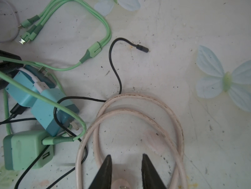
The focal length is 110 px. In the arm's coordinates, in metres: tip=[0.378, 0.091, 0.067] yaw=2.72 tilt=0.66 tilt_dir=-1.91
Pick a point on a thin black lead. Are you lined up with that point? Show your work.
Thin black lead: pixel (118, 76)
Spot straight below the gripper: (127, 145)
Offset right in the picture: about -0.016 m
Offset up in the picture: about 0.097 m
Picture right, in the arm's axes = (cos(yaw), sin(yaw)) = (cos(2.72), sin(2.72)) = (-0.912, 0.409)
Picture up, in the arm's axes = (-sin(yaw), cos(yaw)) = (-0.409, -0.912)
Move = offset right * picture right + offset up * picture up = -0.016 * (-0.912, 0.409) + 0.097 * (-0.409, -0.912) = (-0.025, -0.095) m
Goal = tip + move = (0.378, 0.091) + (-0.025, -0.095) = (0.353, -0.004) m
Distance to move = sqrt((-0.025)^2 + (-0.095)^2) = 0.098 m
Lined up (within 0.02 m)? 0.098 >= 0.02, so no
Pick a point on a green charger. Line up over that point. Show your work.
Green charger: pixel (26, 150)
Spot straight below the gripper: (127, 145)
Offset right in the picture: about -0.122 m
Offset up in the picture: about 0.000 m
Picture right, in the arm's axes = (cos(yaw), sin(yaw)) = (cos(2.72), sin(2.72)) = (-0.912, 0.409)
Picture up, in the arm's axes = (-sin(yaw), cos(yaw)) = (-0.409, -0.912)
Move = offset right * picture right + offset up * picture up = -0.122 * (-0.912, 0.409) + 0.000 * (-0.409, -0.912) = (0.111, -0.050) m
Goal = tip + move = (0.378, 0.091) + (0.111, -0.050) = (0.489, 0.041) m
Distance to move = sqrt(0.111^2 + (-0.050)^2) = 0.122 m
Already lined up (within 0.02 m)? 0.122 >= 0.02, so no
